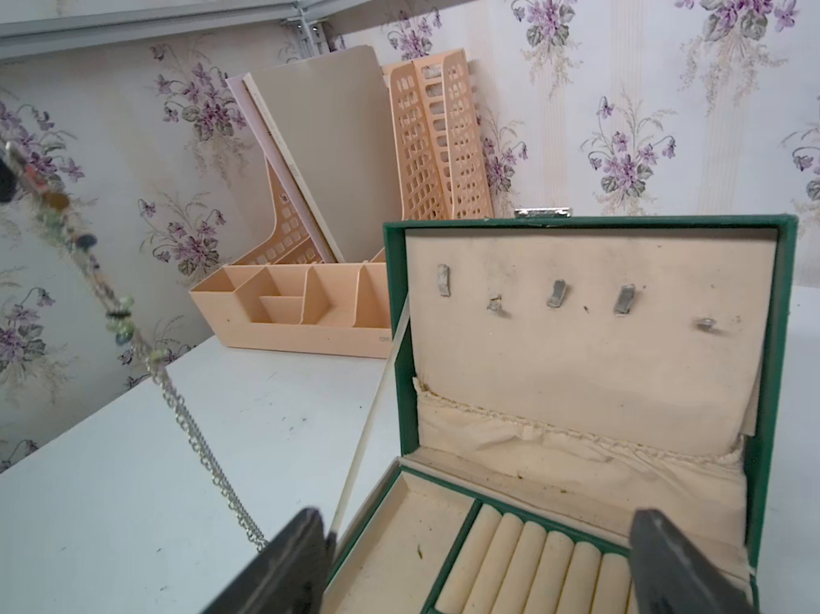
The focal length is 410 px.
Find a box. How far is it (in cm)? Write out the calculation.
Location: (586, 403)
Edge pixels: (399, 423), (769, 462)
Span in pixels = sqrt((769 - 399)^2 + (462 - 423)^2) = 372 px
Real span: about 23.1 cm
Depth = focal length * real span / span in pixels = 410 * 23.1 / 372 = 25.5 cm
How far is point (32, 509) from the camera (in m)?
0.415
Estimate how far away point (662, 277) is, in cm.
22.1
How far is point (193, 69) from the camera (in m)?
0.610
